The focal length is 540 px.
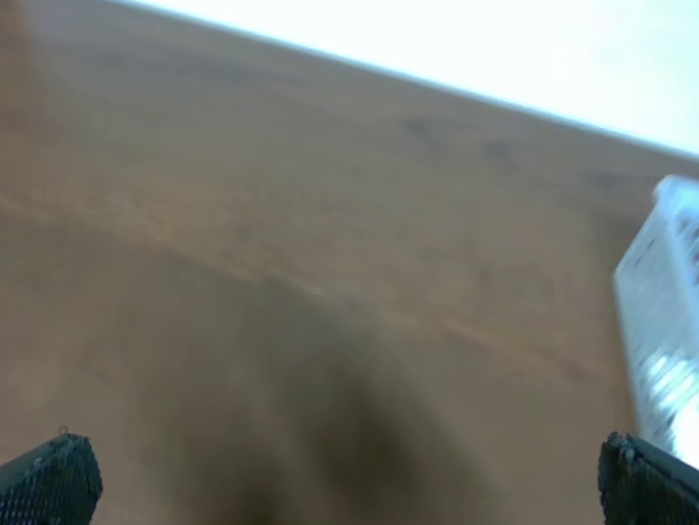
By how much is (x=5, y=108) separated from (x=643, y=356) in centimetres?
55.5

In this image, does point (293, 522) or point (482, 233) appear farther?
point (482, 233)

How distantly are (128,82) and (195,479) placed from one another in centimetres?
40.5

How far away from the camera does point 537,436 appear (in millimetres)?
337

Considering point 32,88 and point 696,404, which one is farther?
point 32,88

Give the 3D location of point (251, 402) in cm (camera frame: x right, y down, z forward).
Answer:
(-5.9, 8.4, 32.1)

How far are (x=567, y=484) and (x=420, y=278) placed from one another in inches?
6.71

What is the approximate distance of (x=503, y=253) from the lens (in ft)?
1.467

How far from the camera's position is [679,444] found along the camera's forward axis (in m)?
0.302

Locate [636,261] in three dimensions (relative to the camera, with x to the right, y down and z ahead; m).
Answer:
(0.218, -0.001, 0.411)

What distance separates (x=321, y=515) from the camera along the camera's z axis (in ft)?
0.931

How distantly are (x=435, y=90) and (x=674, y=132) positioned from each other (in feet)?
0.860

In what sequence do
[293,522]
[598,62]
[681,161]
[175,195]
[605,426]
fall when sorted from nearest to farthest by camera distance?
1. [293,522]
2. [605,426]
3. [175,195]
4. [598,62]
5. [681,161]

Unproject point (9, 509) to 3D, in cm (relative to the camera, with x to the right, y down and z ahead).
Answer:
(-4.6, 3.3, 7.1)

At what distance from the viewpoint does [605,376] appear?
1.238 feet

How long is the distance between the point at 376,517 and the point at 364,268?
18.1cm

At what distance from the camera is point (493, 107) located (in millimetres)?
607

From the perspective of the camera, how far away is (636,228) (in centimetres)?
49.9

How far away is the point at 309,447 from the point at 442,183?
282 millimetres

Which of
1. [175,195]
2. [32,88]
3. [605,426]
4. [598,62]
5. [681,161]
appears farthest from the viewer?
[681,161]

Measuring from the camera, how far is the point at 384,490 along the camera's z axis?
29.8 cm

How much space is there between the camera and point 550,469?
323 mm

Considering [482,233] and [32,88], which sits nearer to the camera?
[482,233]
